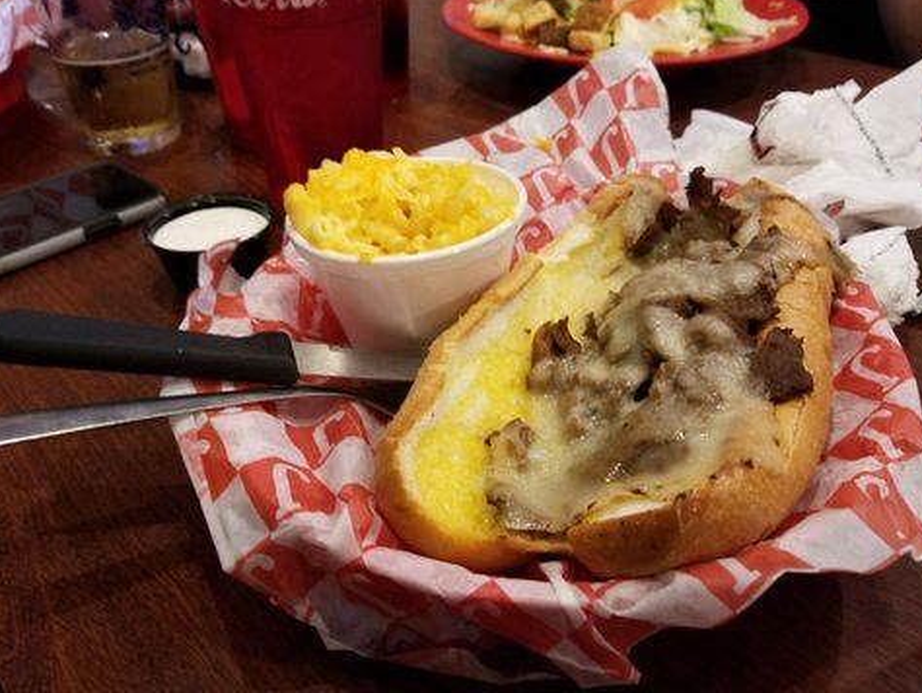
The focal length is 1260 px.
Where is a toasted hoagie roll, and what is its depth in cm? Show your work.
Pixel: (625, 390)
Edge pixels: (399, 534), (831, 257)
Apparent size = √((831 − 399)² + (534 − 257)²) = 513 px
True size ≈ 19.7 cm
Depth = focal length × true size ÷ apparent size = 1260 × 19.7 ÷ 513 = 48.4 cm
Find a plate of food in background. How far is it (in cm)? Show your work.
Pixel: (627, 10)
Edge pixels: (444, 6), (806, 14)
Apparent size = √((806 − 444)² + (14 − 6)²) = 362 px
True size ≈ 24.4 cm
Depth = focal length × true size ÷ apparent size = 1260 × 24.4 ÷ 362 = 84.9 cm
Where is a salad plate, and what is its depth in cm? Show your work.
Pixel: (648, 28)
Edge pixels: (446, 24), (808, 24)
Apparent size = 808 − 446 = 362 px
True size ≈ 24.1 cm
Depth = focal length × true size ÷ apparent size = 1260 × 24.1 ÷ 362 = 83.9 cm
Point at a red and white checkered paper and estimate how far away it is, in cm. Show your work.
Pixel: (539, 606)
Edge pixels: (195, 477), (919, 425)
Apparent size = √((919 − 195)² + (477 − 425)²) = 726 px
True size ≈ 26.0 cm
Depth = focal length × true size ÷ apparent size = 1260 × 26.0 ÷ 726 = 45.1 cm
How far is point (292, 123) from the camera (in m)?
0.630
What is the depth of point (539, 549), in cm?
44.3
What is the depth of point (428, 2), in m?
0.992
